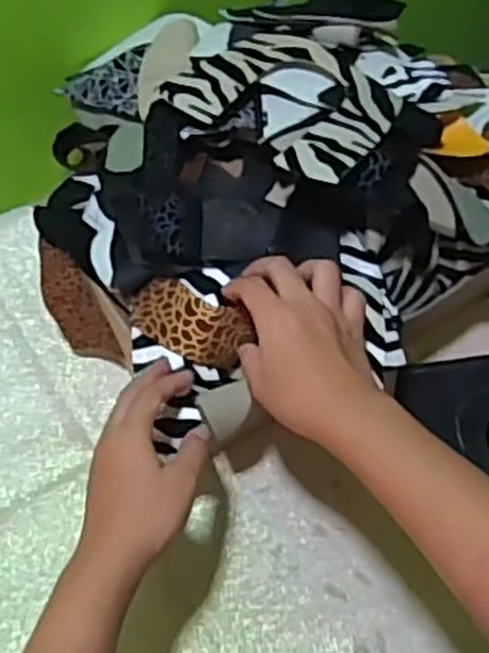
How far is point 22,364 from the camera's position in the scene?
2.348 ft

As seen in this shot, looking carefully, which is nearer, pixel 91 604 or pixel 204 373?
pixel 91 604

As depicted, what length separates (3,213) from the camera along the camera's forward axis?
78.8 centimetres

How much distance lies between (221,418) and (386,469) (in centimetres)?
15.4

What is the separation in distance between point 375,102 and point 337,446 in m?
0.245

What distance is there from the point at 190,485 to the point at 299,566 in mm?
179

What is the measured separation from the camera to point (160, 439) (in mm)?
562

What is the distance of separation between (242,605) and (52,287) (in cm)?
28.0

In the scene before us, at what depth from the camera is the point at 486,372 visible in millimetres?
708

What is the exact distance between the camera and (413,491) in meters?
0.433

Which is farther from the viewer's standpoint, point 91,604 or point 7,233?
point 7,233

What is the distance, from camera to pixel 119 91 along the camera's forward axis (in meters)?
0.659

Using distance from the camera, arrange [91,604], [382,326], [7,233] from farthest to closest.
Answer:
[7,233], [382,326], [91,604]

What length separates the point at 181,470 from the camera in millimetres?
491

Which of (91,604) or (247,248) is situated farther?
(247,248)

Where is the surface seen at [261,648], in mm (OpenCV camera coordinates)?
(12, 225, 593)

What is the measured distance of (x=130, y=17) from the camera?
0.724 m

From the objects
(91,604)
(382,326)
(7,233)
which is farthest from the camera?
(7,233)

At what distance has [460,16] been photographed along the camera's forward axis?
101.8 centimetres

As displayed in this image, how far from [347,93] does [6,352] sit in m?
0.364

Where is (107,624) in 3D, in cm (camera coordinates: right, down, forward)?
(-6.9, 14.9, 42.6)

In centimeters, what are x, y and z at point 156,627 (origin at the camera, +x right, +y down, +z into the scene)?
(-6.2, 21.2, 59.9)

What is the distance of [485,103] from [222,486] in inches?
14.13
